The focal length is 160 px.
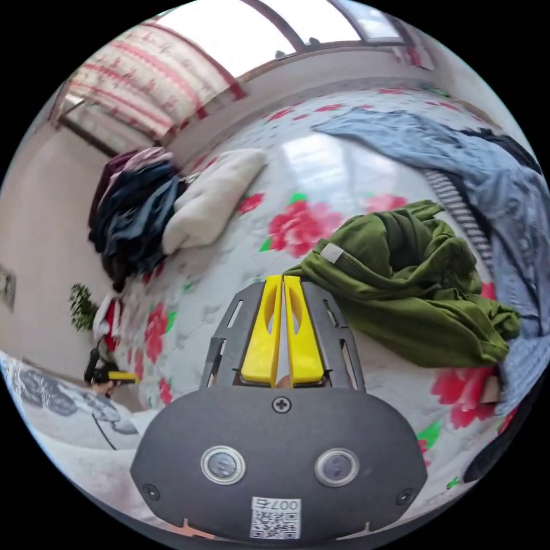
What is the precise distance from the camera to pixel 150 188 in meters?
0.382

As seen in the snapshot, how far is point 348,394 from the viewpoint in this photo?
0.045 meters
